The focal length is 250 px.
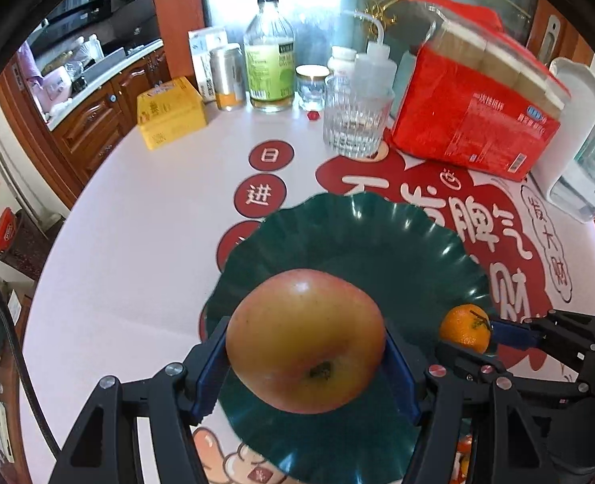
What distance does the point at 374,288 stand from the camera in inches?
7.51

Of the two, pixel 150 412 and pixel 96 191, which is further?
pixel 96 191

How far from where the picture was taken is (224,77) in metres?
0.310

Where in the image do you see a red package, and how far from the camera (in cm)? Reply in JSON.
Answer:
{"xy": [476, 115], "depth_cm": 21.0}

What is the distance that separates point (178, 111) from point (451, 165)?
0.400 metres

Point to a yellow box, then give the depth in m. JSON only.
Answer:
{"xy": [170, 111], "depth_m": 0.283}

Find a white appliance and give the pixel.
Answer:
(588, 147)

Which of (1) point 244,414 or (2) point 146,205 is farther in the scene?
(2) point 146,205

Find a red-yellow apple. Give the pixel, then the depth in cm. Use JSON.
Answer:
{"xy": [305, 340], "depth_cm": 6.9}

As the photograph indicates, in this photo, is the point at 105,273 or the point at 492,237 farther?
the point at 492,237

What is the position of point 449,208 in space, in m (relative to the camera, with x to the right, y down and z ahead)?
(0.180, -0.043, 0.251)

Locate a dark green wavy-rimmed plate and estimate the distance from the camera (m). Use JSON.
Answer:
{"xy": [368, 235], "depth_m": 0.209}

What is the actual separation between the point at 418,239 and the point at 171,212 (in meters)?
0.252

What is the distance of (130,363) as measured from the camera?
0.521ft

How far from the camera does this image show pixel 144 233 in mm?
229

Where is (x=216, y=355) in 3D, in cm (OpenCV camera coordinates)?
(-3.0, 4.1, 8.0)

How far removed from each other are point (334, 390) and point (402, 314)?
0.412ft

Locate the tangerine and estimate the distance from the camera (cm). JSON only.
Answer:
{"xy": [466, 328], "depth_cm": 12.5}

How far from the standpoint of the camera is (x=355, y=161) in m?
0.286

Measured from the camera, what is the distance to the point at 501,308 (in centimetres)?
18.5

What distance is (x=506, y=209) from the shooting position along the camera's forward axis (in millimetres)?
258

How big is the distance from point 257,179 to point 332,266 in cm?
13.3

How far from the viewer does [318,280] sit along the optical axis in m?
0.081
